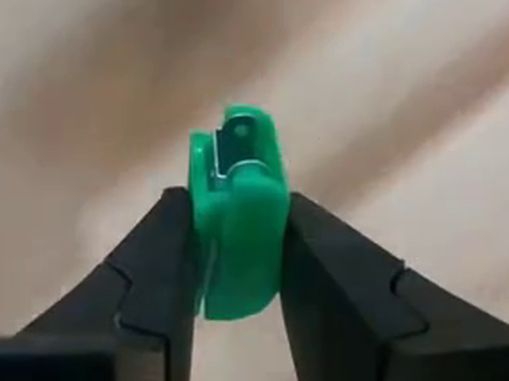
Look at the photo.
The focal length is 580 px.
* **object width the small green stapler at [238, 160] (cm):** 1.4
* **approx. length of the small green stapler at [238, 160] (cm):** 3.6
